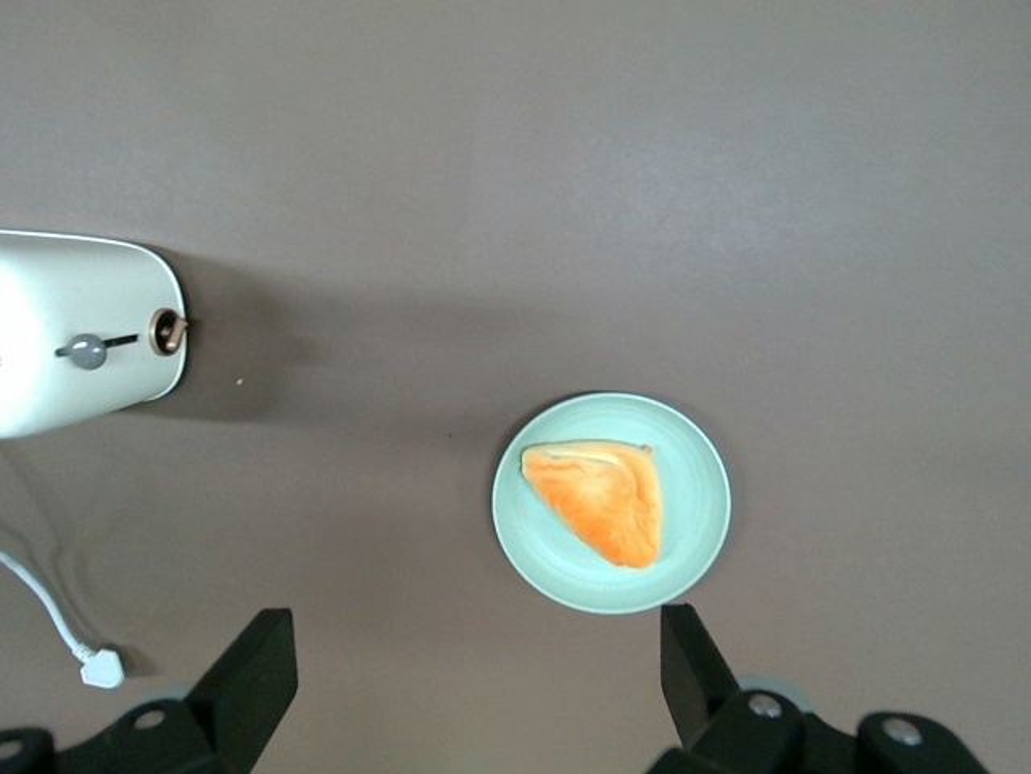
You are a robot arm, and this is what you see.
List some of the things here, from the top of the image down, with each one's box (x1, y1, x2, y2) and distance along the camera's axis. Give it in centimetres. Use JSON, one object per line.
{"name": "light green plate", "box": [493, 393, 730, 614], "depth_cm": 54.9}
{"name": "bread slice", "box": [522, 440, 662, 568], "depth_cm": 50.2}
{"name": "white power plug", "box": [0, 551, 126, 689], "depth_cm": 60.4}

